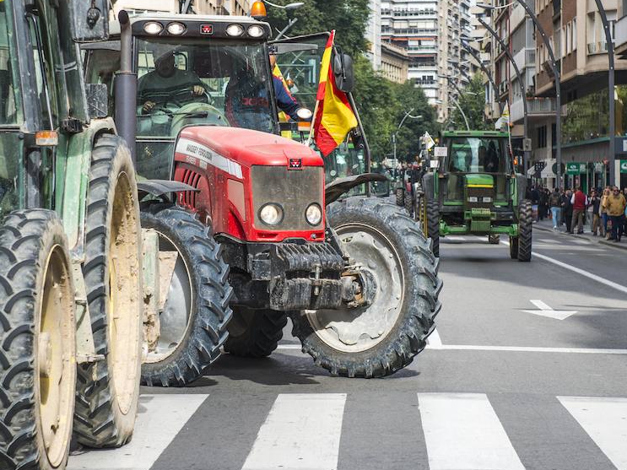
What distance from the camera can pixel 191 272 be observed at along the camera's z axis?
34.3 ft

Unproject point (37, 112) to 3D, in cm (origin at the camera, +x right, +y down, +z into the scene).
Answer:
(-130, -58, 737)

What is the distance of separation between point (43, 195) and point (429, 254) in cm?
441

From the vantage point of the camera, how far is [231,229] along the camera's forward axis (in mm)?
11021

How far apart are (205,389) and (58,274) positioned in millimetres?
3829

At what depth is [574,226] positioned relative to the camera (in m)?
53.2

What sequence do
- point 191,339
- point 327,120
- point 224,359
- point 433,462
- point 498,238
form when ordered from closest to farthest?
point 433,462 → point 191,339 → point 224,359 → point 327,120 → point 498,238

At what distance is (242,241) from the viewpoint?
10944 mm

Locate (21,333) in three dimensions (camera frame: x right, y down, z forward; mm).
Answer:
(-1176, 398, 6337)

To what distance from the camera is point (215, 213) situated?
36.5ft

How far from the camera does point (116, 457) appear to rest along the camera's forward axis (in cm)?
793

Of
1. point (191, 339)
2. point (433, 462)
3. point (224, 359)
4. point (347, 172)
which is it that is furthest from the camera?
point (347, 172)

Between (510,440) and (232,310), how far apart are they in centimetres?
350

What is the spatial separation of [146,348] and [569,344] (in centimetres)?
580

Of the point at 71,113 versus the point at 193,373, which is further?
the point at 193,373

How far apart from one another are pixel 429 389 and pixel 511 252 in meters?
20.5

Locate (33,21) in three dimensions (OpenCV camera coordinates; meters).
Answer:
(-1.34, -1.02, 7.49)

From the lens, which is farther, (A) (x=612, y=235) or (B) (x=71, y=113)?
(A) (x=612, y=235)

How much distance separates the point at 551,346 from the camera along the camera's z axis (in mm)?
13896

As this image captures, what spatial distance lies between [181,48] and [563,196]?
4600 cm

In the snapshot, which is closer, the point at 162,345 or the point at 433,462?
the point at 433,462

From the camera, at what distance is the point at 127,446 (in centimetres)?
828

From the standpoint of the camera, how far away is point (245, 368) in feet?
39.5
